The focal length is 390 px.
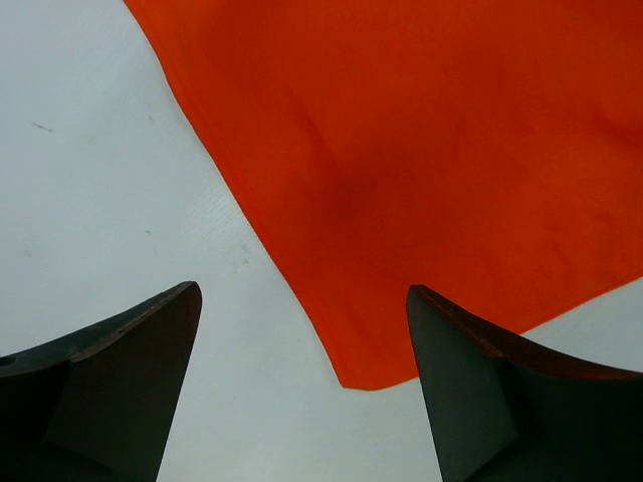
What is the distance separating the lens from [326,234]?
30.9 centimetres

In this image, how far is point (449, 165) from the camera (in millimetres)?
289

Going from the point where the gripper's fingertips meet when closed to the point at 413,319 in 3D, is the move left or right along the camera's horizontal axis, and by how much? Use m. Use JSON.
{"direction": "right", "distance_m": 0.040}

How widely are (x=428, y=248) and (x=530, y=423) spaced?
0.800 ft

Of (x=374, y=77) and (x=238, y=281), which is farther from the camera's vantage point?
(x=238, y=281)

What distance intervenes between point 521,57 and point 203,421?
1.300 ft

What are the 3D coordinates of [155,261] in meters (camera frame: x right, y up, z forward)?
(-0.137, -0.012, 0.331)

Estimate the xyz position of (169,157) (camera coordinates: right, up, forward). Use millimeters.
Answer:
(-117, 71, 308)

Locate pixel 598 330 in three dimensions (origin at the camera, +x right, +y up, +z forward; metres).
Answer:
(0.227, -0.068, 0.314)

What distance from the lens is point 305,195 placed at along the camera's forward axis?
30.4 cm

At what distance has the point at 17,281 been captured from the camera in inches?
13.59

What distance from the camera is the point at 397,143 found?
28.8cm

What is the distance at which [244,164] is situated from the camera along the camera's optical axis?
302 millimetres

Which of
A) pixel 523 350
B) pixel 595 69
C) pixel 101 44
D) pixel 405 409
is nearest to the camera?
pixel 523 350

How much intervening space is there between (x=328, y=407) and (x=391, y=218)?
0.586 ft

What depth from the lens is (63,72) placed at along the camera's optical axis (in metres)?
0.298

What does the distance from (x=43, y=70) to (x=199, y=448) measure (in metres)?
0.351

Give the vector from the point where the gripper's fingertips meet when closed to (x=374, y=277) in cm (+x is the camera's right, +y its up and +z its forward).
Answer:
(5.0, -0.7, 16.1)

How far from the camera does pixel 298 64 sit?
0.913 ft

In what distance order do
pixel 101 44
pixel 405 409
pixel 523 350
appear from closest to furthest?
1. pixel 523 350
2. pixel 101 44
3. pixel 405 409

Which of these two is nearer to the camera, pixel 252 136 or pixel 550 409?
pixel 550 409

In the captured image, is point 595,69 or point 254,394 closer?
point 595,69

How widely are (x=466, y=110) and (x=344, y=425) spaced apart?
281 millimetres

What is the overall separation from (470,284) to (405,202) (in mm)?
84

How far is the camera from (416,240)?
302mm

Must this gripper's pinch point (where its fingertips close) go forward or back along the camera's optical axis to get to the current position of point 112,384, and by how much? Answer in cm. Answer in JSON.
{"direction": "back", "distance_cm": 6.2}

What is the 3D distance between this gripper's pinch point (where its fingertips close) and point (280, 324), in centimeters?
19.4
